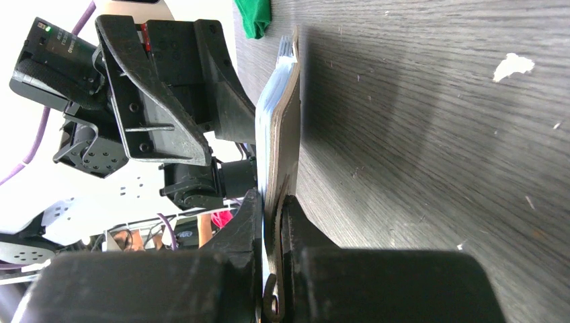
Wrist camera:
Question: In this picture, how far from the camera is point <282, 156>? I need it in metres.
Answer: Roughly 0.113 m.

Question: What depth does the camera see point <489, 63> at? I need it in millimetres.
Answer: Somewhere near 84 mm.

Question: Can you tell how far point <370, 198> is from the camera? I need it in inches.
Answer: Approximately 6.4 in.

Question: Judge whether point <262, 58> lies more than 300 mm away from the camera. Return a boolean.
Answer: true

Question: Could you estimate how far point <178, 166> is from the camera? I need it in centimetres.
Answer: It's roughly 44.3 cm from the lens.

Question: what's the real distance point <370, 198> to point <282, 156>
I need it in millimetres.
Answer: The distance is about 75 mm.

